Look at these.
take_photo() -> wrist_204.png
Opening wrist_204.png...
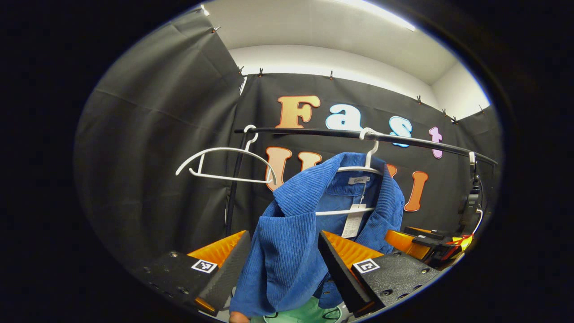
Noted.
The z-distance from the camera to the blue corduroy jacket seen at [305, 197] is 18.4cm.
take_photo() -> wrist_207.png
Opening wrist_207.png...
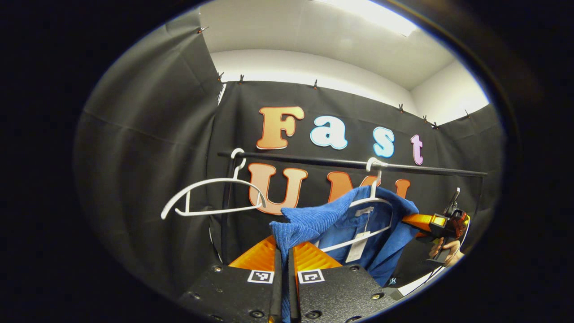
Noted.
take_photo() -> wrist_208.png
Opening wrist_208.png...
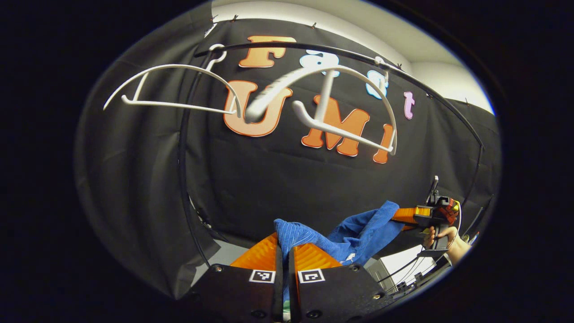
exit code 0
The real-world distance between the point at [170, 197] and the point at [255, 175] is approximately 52.2cm.
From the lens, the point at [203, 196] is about 82.6cm away.
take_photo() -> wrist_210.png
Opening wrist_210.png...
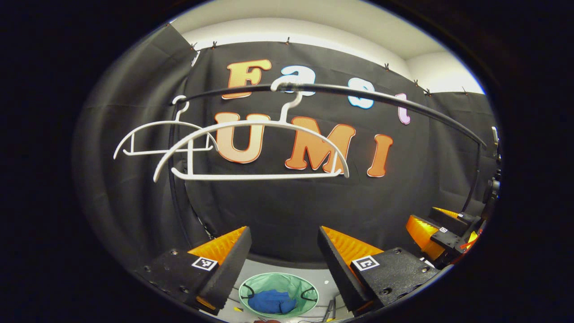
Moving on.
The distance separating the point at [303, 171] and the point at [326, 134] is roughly 24.1cm.
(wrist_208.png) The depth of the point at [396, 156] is 72.6cm.
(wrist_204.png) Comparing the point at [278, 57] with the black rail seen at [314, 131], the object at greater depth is the point at [278, 57].
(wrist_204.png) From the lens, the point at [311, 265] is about 18.7cm away.
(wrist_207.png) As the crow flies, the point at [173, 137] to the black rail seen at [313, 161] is 59.4cm.
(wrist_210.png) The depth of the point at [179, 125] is 66.1cm.
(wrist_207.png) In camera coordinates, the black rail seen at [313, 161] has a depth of 29.5cm.
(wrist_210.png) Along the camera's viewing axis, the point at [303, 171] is 72.2cm out.
